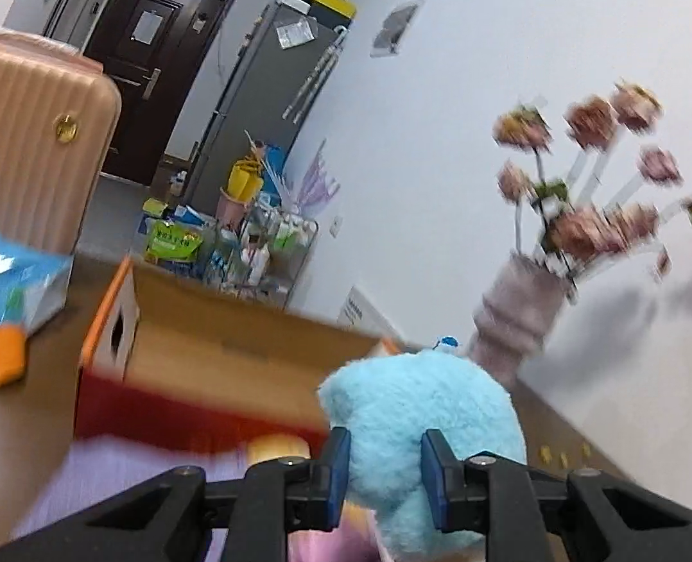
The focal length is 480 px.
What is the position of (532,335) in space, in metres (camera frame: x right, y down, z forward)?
(0.299, 0.085, 0.728)

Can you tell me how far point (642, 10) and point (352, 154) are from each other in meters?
1.433

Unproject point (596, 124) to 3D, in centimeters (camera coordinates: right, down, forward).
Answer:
(31.9, -21.1, 54.0)

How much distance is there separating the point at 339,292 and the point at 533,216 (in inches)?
36.11

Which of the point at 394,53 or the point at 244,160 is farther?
the point at 244,160

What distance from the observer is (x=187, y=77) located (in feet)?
13.334

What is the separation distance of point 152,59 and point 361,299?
11.877ft

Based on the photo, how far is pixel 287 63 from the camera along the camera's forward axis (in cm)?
279.6

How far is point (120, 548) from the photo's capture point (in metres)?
0.060

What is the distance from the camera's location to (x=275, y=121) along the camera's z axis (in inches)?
114.81

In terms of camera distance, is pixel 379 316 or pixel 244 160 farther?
pixel 244 160

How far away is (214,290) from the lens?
49.9 cm

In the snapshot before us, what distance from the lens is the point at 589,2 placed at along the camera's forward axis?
1.058m

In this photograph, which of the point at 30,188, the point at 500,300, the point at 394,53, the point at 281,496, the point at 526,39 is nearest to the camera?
the point at 281,496

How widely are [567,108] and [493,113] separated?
29.2cm

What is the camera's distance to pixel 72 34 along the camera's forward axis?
3141 mm

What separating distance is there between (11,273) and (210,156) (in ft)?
8.857

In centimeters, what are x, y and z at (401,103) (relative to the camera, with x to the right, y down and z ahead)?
(21.6, -73.4, 187.7)

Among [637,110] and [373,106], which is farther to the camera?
[373,106]

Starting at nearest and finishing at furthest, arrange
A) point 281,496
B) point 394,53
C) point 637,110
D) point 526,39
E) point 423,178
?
point 281,496, point 637,110, point 526,39, point 423,178, point 394,53

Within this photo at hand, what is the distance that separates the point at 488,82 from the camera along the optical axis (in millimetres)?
1387

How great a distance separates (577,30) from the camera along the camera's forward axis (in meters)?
1.085

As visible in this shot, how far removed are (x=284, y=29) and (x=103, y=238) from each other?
5.563 feet
